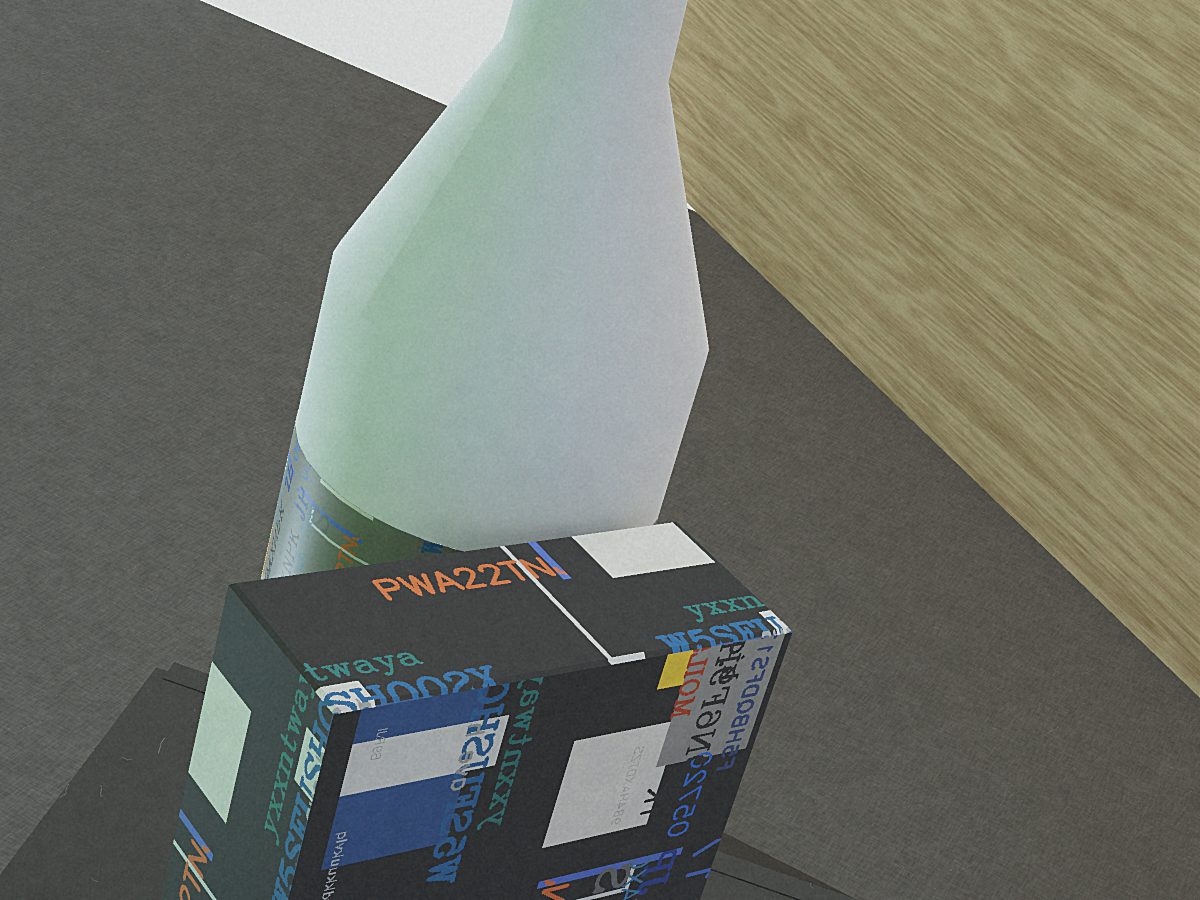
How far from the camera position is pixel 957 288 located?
4.445 m

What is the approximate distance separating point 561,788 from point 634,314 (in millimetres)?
88

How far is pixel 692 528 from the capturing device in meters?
4.003

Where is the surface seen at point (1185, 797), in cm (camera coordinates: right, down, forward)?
(87.2, 51.8, 366.9)

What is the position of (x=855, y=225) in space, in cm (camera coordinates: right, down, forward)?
(48.8, -42.9, 470.7)

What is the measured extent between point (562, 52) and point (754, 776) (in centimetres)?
304.5

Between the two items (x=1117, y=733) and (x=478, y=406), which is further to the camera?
(x=1117, y=733)

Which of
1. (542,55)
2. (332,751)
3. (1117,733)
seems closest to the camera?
(332,751)

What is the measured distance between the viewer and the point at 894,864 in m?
3.336

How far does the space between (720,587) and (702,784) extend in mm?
37

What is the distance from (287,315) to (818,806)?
1429 mm

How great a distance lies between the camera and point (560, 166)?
446 millimetres

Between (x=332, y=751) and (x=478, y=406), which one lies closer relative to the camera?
(x=332, y=751)

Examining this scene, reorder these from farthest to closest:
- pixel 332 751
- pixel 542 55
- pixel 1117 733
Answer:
pixel 1117 733 > pixel 542 55 > pixel 332 751

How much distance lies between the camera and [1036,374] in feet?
13.987

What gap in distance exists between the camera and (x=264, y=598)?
1.365 ft

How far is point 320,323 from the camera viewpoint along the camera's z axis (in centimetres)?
47.8

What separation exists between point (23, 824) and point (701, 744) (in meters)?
2.634

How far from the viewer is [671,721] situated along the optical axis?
1.460 ft

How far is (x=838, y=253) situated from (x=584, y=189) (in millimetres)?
4346

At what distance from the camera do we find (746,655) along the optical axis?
447 mm

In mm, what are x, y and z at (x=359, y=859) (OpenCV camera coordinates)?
(-41, 69, 416)
